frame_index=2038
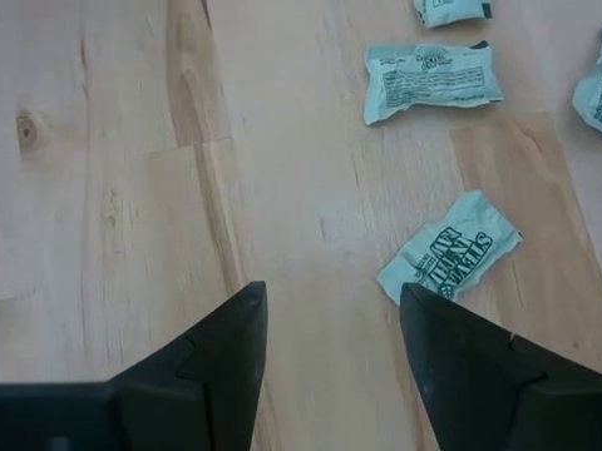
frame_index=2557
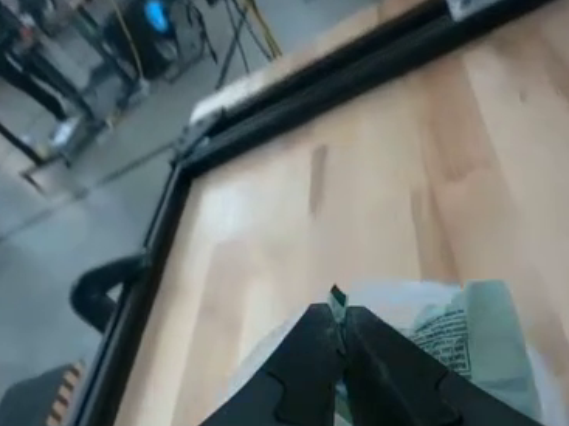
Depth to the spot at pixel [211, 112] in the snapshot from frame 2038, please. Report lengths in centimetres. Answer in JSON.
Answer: {"result_cm": 16.8}
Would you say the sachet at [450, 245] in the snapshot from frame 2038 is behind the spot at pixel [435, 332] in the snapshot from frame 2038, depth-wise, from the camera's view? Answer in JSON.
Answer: {"result": true}
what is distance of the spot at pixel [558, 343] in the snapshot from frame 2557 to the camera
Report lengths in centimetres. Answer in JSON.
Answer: {"result_cm": 20.0}
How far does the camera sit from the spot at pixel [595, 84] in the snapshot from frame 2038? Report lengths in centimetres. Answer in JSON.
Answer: {"result_cm": 16.4}
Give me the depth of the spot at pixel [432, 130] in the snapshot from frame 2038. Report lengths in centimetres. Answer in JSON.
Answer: {"result_cm": 16.6}
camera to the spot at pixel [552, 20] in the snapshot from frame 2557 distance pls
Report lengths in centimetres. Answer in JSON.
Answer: {"result_cm": 35.6}
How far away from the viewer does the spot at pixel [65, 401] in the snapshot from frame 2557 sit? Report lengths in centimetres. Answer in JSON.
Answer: {"result_cm": 184.8}
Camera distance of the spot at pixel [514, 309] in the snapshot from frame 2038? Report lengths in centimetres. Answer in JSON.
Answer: {"result_cm": 15.5}
